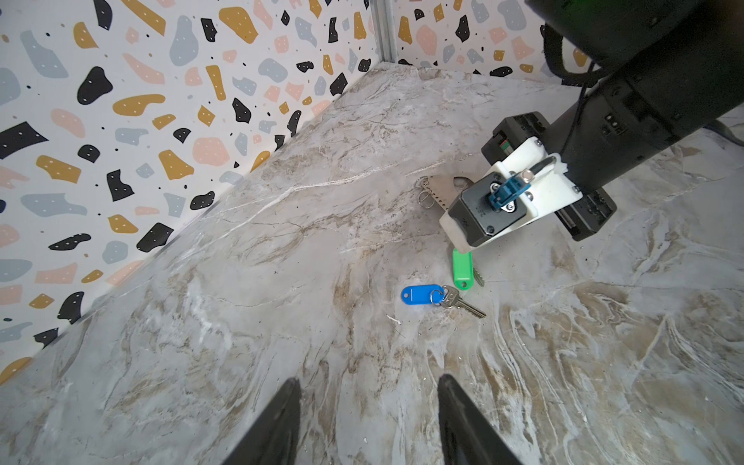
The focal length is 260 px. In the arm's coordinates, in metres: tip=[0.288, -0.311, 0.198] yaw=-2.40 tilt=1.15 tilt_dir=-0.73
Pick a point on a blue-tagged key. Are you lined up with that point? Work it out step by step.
Blue-tagged key: pixel (417, 294)
Spot straight below the gripper: (407, 437)
Offset right in the image ≈ 0.026 m
Offset up in the image ≈ 0.127 m
Image right, in the arm's axes = (cos(yaw), sin(yaw)) = (cos(-2.40), sin(-2.40)) = (-0.737, -0.675)
Image up, in the arm's axes = (-sin(yaw), cos(yaw)) = (0.675, -0.737)
Move = offset right × image right + offset up × image up = 0.026 × (-0.737, -0.675) + 0.127 × (0.675, -0.737) = (0.067, -0.111) m
New position = tip + move = (0.288, -0.311) + (0.067, -0.111) = (0.355, -0.422) m
Distance to move = √(0.067² + (-0.111)²) = 0.130 m
Lined up (within 0.02 m)? 0.130 ≥ 0.02, so no
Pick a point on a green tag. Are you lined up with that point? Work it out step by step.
Green tag: pixel (466, 262)
Spot straight below the gripper: (407, 437)
Offset right in the image ≈ 0.086 m
Offset up in the image ≈ 0.153 m
Image right, in the arm's axes = (cos(yaw), sin(yaw)) = (cos(-2.40), sin(-2.40)) = (-0.737, -0.675)
Image up, in the arm's axes = (-sin(yaw), cos(yaw)) = (0.675, -0.737)
Move = offset right × image right + offset up × image up = 0.086 × (-0.737, -0.675) + 0.153 × (0.675, -0.737) = (0.040, -0.171) m
New position = tip + move = (0.288, -0.311) + (0.040, -0.171) = (0.328, -0.482) m
Distance to move = √(0.040² + (-0.171)²) = 0.176 m
Lined up (within 0.02 m)? 0.176 ≥ 0.02, so no
